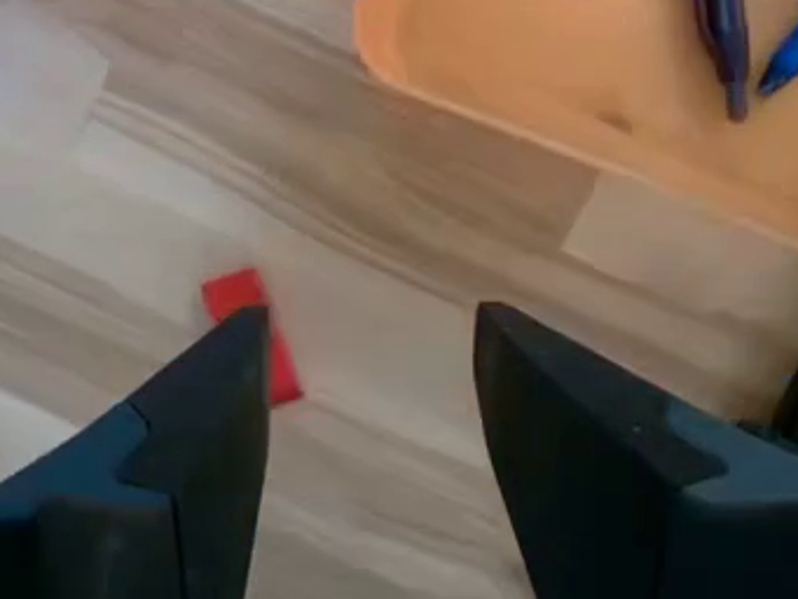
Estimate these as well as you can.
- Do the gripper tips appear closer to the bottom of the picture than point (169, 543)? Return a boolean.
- False.
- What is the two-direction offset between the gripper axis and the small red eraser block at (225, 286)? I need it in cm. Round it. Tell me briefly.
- It's 4 centimetres left and 6 centimetres down.
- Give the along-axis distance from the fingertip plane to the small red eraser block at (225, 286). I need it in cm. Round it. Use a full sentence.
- The remaining forward travel before the fingers are even with the small red eraser block at (225, 286) is 14 centimetres.
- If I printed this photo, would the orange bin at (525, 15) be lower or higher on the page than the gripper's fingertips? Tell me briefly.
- The orange bin at (525, 15) is higher in the photo.
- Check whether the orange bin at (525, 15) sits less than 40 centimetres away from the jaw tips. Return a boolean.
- true
